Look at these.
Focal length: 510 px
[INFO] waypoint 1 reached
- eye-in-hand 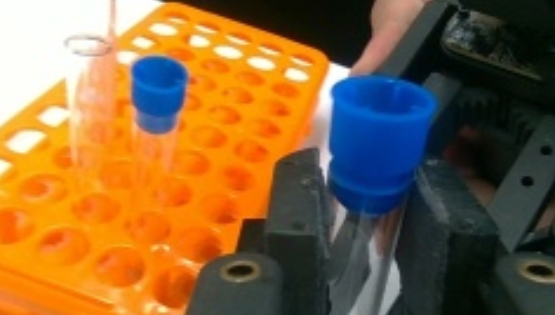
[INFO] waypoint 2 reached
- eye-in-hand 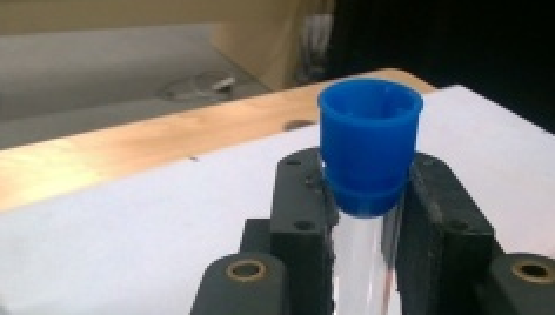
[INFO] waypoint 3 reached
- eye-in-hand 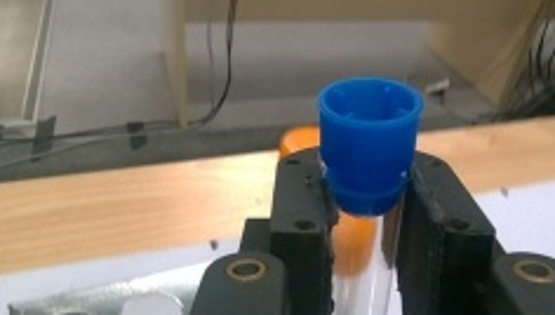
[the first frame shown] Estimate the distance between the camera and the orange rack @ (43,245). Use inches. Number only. 7.5
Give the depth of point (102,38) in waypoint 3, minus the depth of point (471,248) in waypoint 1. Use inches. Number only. 80.7
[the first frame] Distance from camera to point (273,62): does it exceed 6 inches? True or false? true
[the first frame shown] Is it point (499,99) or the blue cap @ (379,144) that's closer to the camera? blue cap @ (379,144)
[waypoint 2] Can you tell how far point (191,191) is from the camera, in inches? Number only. 15.5
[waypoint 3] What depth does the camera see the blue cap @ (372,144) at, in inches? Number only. 3.5
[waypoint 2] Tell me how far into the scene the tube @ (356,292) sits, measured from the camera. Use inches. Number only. 3.9
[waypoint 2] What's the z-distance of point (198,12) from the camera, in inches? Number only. 67.4
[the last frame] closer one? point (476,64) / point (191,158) point (191,158)
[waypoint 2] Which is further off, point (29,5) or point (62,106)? point (62,106)
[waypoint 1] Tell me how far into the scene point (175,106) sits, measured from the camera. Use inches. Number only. 5.9
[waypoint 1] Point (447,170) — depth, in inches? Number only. 3.8
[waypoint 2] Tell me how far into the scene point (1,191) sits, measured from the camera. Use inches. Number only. 15.4
